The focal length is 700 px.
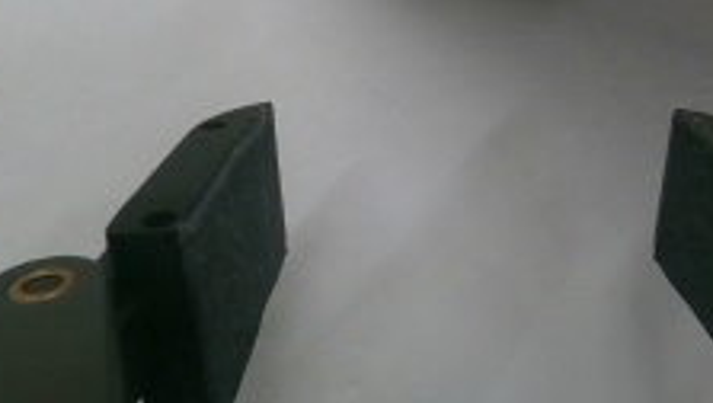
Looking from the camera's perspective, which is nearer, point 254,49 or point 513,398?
point 513,398

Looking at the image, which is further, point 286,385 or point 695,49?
point 695,49

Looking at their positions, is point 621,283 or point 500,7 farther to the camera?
point 500,7

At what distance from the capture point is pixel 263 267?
9.8 centimetres

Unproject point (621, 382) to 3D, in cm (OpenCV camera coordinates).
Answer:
(4.6, 3.1, 11.6)

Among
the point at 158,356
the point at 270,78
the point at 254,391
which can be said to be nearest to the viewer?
the point at 158,356

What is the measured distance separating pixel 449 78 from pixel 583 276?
4.9 cm

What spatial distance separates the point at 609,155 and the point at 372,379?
6.5 centimetres

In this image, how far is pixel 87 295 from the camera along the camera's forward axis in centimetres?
7.2

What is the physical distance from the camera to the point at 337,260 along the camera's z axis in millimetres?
124

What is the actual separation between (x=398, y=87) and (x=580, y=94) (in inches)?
1.53

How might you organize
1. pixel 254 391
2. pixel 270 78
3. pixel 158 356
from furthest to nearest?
pixel 270 78, pixel 254 391, pixel 158 356

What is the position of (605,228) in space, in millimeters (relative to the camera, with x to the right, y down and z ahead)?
(48, 5, 129)

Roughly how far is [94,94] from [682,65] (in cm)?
12.3

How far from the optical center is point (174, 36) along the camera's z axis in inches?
5.61

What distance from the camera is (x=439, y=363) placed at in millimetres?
117

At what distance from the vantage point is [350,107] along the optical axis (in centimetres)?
13.8

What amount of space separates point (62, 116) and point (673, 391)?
0.394 feet

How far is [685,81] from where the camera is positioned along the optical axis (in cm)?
14.6

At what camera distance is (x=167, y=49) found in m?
0.14

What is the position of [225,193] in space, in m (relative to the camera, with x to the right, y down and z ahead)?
(-0.015, -0.001, 0.084)

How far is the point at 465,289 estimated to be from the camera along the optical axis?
12.2 centimetres

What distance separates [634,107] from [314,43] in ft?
0.23
